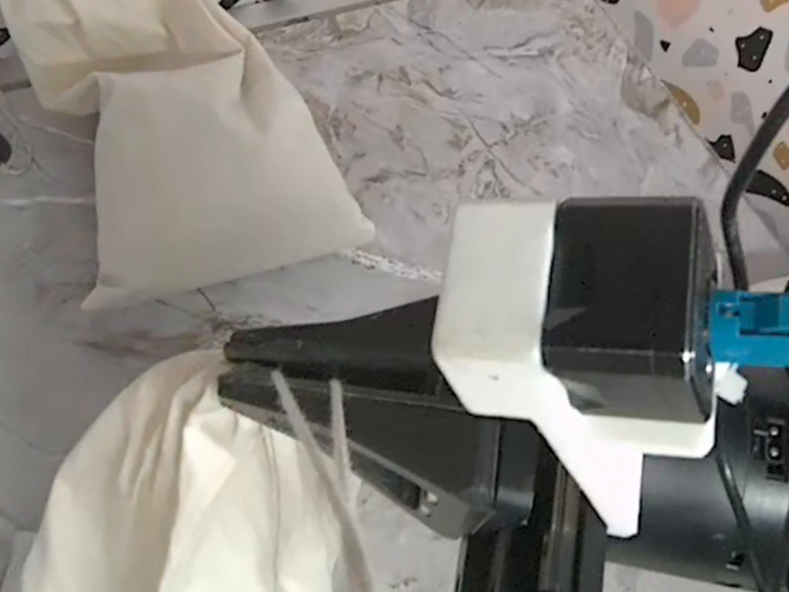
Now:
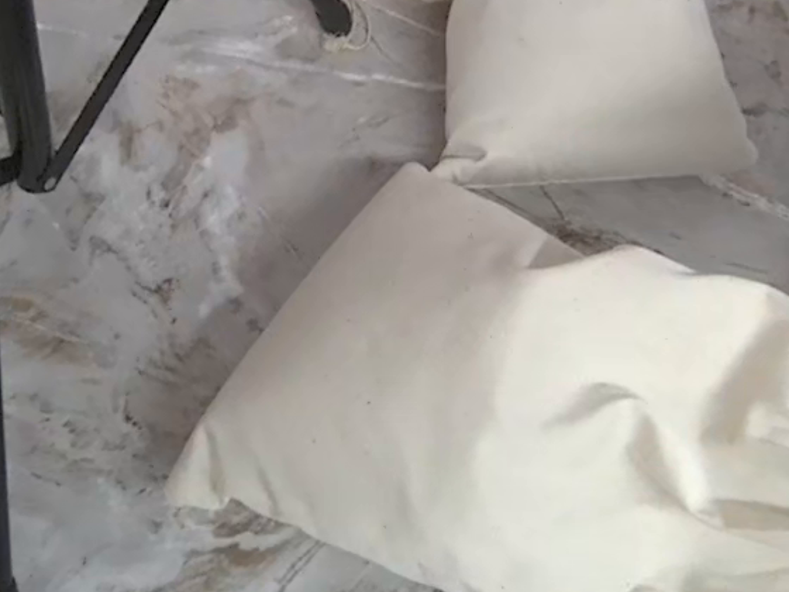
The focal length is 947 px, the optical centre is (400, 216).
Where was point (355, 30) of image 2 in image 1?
[14, 155]
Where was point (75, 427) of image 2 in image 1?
out of view
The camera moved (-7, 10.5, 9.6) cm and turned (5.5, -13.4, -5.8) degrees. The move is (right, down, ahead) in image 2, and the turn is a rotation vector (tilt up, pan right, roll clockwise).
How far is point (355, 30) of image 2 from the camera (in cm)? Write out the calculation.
Same point in image 1: (14, 155)
Lens distortion: small, but non-square pixels can throw off triangulation
Depth ≈ 54.5 cm
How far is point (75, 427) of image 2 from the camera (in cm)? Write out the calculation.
Same point in image 1: out of view, so can't triangulate
Depth ≈ 38.8 cm
